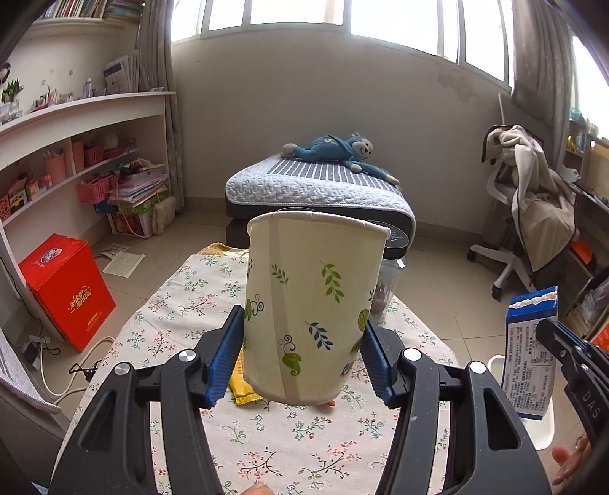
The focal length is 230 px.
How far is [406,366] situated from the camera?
0.07 metres

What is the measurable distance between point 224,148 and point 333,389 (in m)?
1.28

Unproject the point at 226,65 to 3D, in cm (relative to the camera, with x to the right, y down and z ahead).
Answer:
(-37.7, -95.3, 87.5)

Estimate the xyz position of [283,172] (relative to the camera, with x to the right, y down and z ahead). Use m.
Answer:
(-0.053, -0.253, 0.714)

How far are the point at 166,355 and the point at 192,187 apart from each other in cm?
119.5

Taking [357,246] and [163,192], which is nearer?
[357,246]

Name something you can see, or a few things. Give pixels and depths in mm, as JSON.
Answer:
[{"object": "paper cup", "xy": [312, 308], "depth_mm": 87}]

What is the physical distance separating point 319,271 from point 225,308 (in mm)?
366

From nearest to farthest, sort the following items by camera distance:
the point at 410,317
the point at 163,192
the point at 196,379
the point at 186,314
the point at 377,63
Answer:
the point at 196,379 → the point at 186,314 → the point at 410,317 → the point at 377,63 → the point at 163,192

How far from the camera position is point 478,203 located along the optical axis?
1113 mm

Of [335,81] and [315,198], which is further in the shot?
[335,81]

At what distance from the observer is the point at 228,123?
1.05 m

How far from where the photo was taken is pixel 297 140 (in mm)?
1083

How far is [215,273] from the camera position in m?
0.48

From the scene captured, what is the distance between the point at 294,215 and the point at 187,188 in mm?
1423

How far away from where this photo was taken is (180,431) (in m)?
0.04

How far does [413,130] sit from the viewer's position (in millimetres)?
975

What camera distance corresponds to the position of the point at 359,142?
846 millimetres
